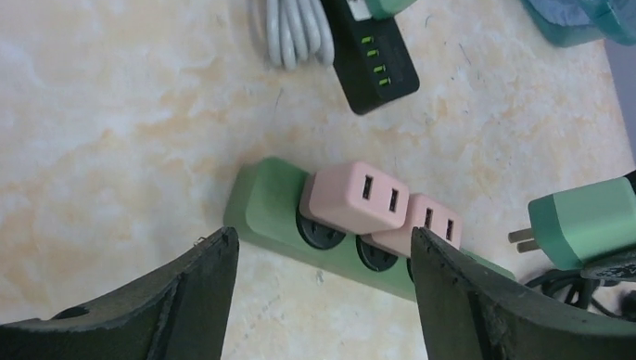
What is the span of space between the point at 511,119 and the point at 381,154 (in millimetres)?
198

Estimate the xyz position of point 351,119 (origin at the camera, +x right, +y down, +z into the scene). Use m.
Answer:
(0.025, -0.045, 0.300)

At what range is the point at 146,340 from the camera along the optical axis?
7.3 cm

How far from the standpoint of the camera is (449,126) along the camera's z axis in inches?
14.30

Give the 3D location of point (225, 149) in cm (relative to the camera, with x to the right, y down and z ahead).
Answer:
(-5.5, -1.8, 24.1)

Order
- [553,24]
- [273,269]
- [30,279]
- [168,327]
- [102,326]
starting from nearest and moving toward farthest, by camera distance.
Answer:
1. [102,326]
2. [168,327]
3. [30,279]
4. [273,269]
5. [553,24]

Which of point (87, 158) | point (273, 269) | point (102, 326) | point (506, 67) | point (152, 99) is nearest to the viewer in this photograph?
point (102, 326)

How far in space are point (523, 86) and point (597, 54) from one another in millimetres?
247

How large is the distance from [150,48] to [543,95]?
440 millimetres

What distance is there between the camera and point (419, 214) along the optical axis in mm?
213

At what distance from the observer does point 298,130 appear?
0.27m

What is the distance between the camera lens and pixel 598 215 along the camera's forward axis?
183 millimetres

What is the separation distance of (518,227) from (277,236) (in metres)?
0.29

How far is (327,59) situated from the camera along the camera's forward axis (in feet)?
0.85

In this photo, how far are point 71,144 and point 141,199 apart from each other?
0.138 feet

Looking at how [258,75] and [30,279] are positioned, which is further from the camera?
[258,75]

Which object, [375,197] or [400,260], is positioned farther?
[400,260]

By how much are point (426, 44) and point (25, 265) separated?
0.34 meters

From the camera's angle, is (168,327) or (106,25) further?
(106,25)

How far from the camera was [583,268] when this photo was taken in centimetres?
20.0

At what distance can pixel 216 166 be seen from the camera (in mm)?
236

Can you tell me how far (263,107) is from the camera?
0.26m

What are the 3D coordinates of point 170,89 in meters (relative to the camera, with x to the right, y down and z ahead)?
(-0.084, -0.051, 0.229)
